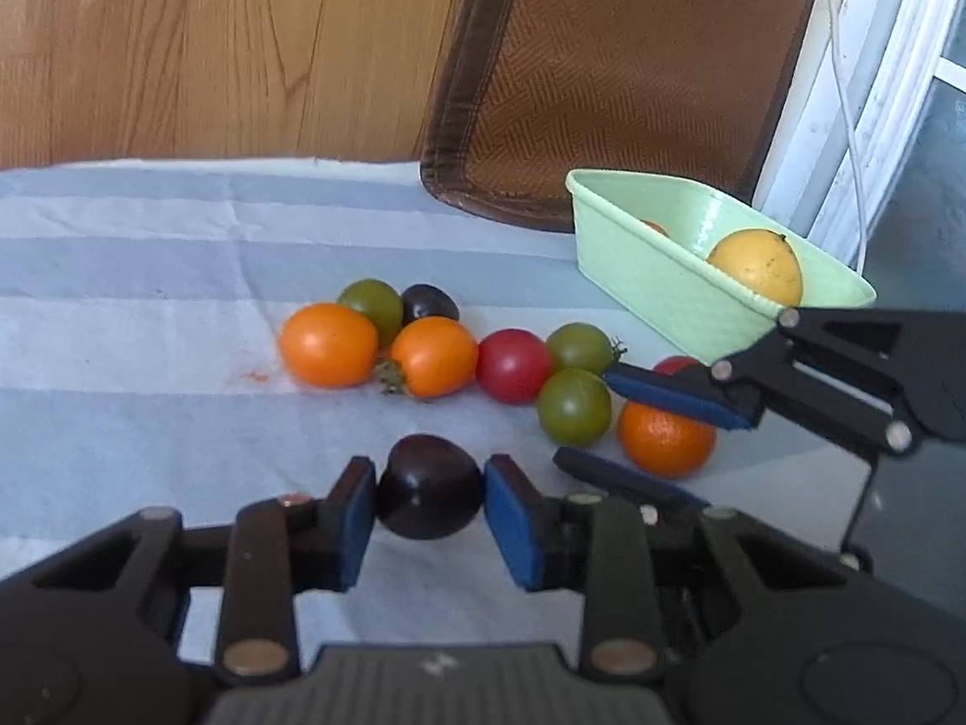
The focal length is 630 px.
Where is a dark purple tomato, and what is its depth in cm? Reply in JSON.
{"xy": [428, 500], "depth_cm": 14.3}
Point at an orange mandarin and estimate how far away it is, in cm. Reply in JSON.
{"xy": [666, 446], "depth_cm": 21.1}
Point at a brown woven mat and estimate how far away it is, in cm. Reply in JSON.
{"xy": [624, 28], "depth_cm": 44.2}
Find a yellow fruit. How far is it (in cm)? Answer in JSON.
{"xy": [756, 264], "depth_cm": 32.3}
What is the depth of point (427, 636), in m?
0.152
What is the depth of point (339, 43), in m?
0.392
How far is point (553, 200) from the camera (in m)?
0.463
